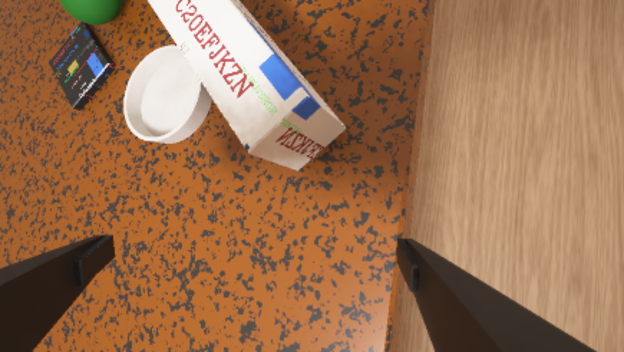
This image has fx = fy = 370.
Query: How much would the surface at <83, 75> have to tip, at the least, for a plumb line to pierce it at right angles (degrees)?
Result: 0
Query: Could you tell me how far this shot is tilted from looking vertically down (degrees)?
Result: 24
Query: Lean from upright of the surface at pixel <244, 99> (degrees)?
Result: 90
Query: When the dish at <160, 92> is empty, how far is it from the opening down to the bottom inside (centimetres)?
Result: 1.2
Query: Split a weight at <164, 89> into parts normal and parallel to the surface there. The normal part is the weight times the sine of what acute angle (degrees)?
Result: 90
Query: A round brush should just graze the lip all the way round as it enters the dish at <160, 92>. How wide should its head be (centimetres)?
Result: 5.9
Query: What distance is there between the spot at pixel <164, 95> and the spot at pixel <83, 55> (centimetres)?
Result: 9.2
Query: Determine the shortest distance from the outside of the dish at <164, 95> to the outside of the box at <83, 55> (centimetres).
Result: 3.7
